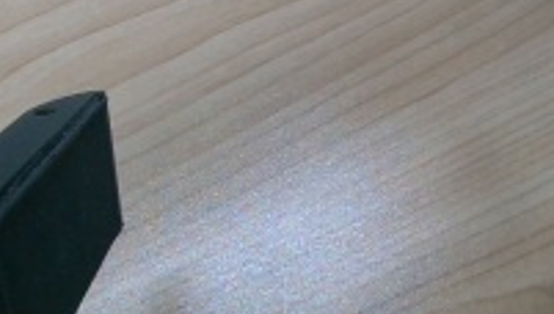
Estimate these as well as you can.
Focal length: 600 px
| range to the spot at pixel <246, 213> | 5 inches |
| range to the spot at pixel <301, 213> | 5 inches |
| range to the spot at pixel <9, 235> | 3 inches |
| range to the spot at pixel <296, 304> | 5 inches |
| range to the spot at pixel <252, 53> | 6 inches |
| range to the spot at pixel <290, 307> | 5 inches |
